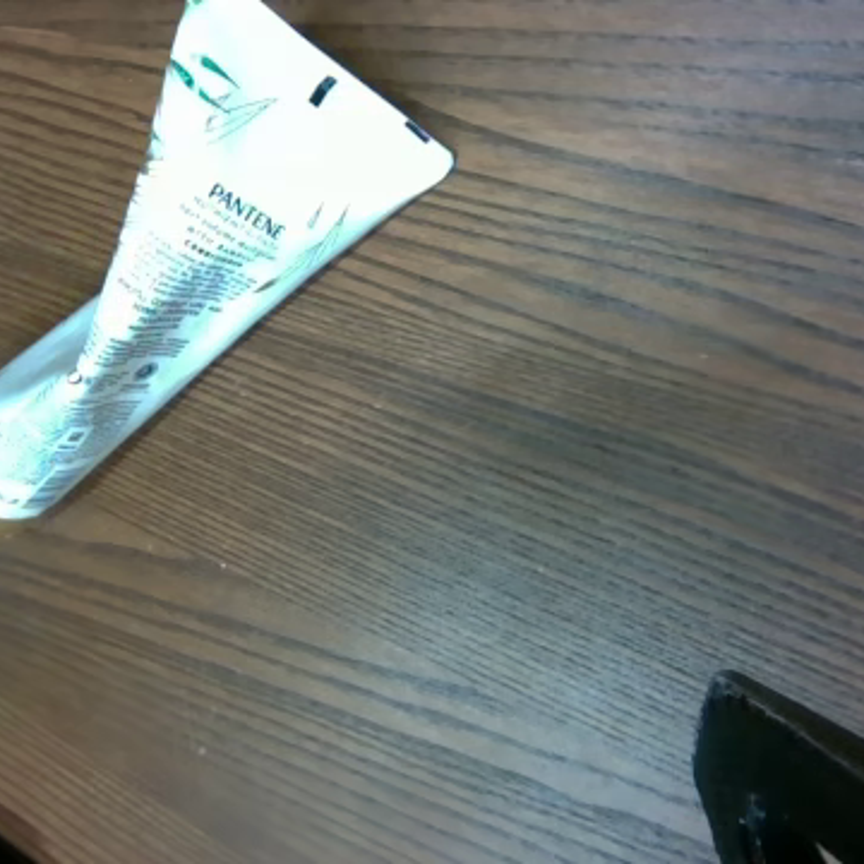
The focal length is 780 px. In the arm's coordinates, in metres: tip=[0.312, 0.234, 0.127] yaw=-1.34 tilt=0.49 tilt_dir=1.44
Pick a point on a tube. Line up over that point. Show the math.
Tube: at (289, 159)
Where the gripper would land: (543, 444)
Gap right in the image ~ -0.061 m
Gap up in the image ~ 0.073 m
Image right, in the arm's axes = (cos(yaw), sin(yaw)) = (cos(-1.34), sin(-1.34)) = (0.229, -0.973)
Image up, in the arm's axes = (-sin(yaw), cos(yaw)) = (0.973, 0.229)
Move = gap right * image right + gap up * image up = -0.061 * (0.229, -0.973) + 0.073 * (0.973, 0.229) = (0.057, 0.076) m
New position = tip + move = (0.312, 0.234) + (0.057, 0.076) = (0.369, 0.310) m
Distance to move = sqrt(0.057**2 + 0.076**2) = 0.095 m
Lined up to begin with (within 0.02 m)? 0.095 >= 0.02, so no
